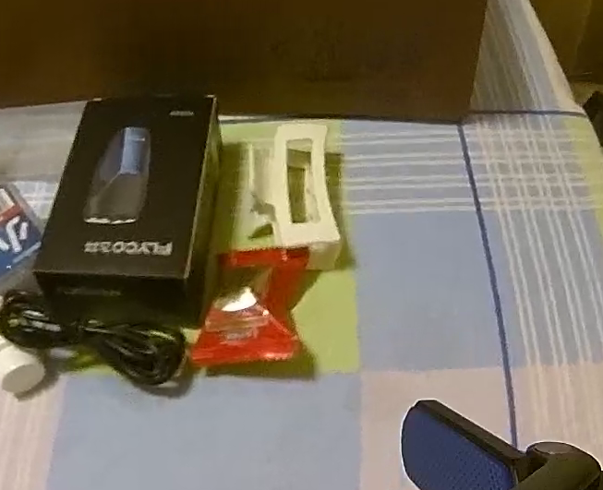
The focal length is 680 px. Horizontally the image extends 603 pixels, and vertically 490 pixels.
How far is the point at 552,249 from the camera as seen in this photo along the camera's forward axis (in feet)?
1.223

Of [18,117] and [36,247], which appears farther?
[18,117]

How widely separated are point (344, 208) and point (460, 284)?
8.0cm

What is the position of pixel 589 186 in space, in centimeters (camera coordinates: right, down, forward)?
(17.8, -3.4, 39.7)

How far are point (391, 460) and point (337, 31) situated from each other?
0.744 feet

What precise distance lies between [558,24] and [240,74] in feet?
2.329

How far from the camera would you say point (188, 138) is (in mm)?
371

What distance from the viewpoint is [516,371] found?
13.06 inches

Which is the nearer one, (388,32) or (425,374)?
(425,374)

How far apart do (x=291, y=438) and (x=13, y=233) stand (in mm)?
182

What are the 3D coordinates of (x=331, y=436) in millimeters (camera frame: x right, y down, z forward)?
(16, 89, 316)

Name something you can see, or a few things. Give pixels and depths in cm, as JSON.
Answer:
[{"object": "red wrapper", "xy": [247, 327], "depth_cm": 32.2}, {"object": "white packet", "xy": [293, 193], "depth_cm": 37.5}]

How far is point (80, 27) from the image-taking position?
376mm

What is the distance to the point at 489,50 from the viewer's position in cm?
46.5

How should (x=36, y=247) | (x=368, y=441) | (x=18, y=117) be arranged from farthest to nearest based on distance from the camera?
(x=18, y=117) > (x=36, y=247) > (x=368, y=441)

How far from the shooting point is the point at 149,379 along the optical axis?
1.046ft

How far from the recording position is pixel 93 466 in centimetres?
30.7

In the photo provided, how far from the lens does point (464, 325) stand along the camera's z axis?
0.348m
